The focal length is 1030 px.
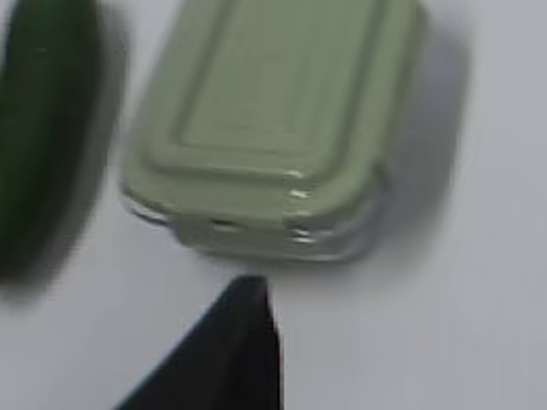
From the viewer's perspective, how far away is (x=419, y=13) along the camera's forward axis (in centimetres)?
40.9

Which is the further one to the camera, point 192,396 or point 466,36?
point 466,36

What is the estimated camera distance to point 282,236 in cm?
36.7

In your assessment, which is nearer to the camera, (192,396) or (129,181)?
(192,396)

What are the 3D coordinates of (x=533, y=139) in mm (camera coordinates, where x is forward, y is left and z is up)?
(417, -107, 27)

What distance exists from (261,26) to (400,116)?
0.231ft

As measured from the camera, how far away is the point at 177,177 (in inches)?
14.98

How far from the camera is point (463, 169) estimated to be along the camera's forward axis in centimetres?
41.9

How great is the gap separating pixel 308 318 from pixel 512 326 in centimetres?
7.8

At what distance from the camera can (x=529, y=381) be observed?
0.361m

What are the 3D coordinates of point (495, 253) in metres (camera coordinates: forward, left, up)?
(0.393, -0.085, -0.019)

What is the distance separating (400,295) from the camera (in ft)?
1.294

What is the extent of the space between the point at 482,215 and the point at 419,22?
8.2 cm

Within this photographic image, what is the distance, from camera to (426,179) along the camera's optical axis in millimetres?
423

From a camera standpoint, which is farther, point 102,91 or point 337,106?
point 102,91

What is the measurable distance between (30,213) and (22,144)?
0.029 m

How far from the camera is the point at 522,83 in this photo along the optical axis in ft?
1.427

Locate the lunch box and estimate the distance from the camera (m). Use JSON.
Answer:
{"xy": [280, 101], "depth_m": 0.388}
